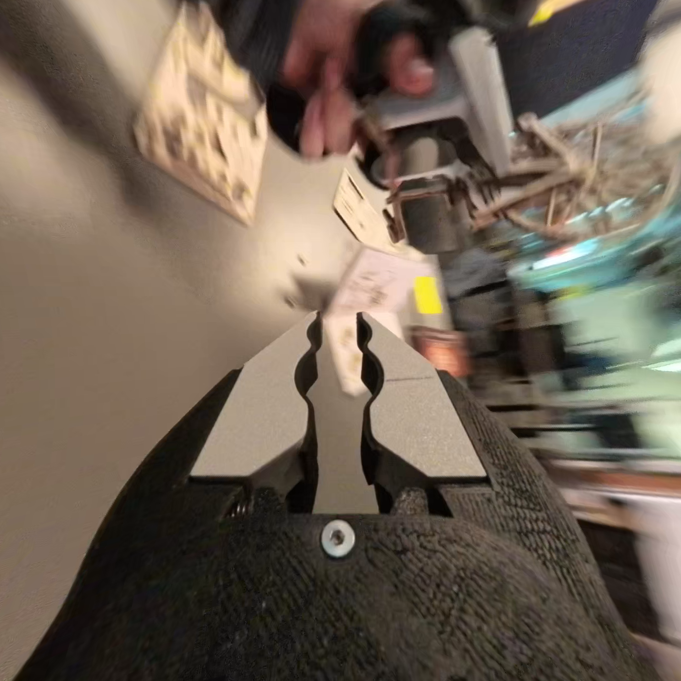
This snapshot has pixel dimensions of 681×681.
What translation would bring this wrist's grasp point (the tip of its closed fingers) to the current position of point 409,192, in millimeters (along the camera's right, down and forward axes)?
(37, -66, 1)

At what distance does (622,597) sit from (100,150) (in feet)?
7.574

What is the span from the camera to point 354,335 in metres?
0.358

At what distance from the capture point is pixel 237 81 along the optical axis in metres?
0.275

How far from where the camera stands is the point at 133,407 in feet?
0.545

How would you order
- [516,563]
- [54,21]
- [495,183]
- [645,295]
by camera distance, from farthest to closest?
1. [645,295]
2. [54,21]
3. [495,183]
4. [516,563]

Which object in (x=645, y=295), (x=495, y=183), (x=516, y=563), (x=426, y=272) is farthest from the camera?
(x=645, y=295)

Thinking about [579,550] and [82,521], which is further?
[82,521]

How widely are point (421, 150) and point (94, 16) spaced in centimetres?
22.9

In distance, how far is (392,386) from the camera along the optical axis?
89 mm

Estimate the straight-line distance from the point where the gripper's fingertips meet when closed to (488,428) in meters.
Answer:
0.095

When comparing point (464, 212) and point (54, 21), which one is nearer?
point (464, 212)

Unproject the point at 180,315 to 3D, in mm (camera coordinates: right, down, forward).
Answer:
(-111, -17, 197)

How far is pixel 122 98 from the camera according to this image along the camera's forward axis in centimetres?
19.0

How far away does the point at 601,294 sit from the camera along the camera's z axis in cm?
499.8

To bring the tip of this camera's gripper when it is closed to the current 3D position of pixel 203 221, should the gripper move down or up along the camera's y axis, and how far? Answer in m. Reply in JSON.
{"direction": "up", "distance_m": 0.080}

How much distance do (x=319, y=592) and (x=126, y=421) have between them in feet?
0.551

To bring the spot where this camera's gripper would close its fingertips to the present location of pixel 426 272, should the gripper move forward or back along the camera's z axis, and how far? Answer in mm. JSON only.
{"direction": "forward", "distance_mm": 481}

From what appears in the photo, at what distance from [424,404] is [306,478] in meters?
0.203

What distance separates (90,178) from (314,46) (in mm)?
150

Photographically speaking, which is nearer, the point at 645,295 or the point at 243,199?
the point at 243,199

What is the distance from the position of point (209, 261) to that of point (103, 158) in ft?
0.268

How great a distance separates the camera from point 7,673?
116mm

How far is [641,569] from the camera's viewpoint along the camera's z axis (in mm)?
1321

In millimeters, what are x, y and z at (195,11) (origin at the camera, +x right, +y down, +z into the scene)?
(-126, -286, 249)

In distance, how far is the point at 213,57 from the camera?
25.7cm

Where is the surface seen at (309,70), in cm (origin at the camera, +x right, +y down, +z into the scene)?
(-1.8, -15.9, 16.8)
